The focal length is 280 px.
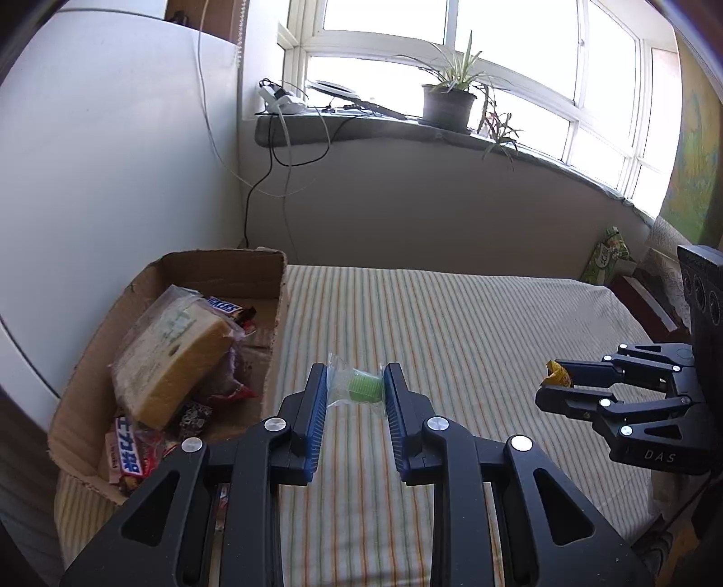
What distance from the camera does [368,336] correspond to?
284 mm

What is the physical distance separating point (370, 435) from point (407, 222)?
57.1 centimetres

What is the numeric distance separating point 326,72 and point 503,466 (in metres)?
1.474

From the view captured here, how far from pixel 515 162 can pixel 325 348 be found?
0.679 m

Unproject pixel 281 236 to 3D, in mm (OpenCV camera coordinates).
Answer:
(-187, -159, 664)

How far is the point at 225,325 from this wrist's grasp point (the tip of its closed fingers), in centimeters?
11.2

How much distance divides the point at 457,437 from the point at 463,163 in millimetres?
676

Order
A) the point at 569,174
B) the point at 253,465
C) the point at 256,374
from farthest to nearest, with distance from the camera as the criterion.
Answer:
the point at 569,174 > the point at 256,374 > the point at 253,465

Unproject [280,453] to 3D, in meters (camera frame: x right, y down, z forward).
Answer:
(-0.023, 0.046, 0.072)

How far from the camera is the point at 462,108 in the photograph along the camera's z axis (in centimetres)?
52.4

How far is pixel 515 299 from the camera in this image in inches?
14.02

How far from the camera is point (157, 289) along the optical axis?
0.265 m

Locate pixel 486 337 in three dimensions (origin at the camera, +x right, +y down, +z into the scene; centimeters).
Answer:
(15.1, 4.2, 29.6)

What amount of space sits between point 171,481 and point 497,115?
0.679m

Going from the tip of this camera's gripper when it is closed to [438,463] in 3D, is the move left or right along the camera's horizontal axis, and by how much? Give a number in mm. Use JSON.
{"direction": "right", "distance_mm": 23}

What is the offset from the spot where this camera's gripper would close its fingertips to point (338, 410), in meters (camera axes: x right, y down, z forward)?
(-0.015, 0.056, 0.086)

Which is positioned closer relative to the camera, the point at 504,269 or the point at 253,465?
the point at 253,465

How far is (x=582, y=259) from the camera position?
2.524ft

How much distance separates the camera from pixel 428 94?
1.750ft

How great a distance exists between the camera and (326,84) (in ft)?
3.088

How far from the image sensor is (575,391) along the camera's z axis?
0.401 feet

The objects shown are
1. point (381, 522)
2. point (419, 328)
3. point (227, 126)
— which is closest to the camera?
point (381, 522)

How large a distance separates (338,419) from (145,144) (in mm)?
397

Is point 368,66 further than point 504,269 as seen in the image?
Yes

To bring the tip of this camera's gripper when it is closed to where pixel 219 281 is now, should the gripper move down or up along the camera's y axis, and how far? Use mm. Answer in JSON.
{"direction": "up", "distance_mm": 56}

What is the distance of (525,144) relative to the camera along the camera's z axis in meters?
1.187

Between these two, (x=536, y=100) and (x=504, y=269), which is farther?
(x=536, y=100)
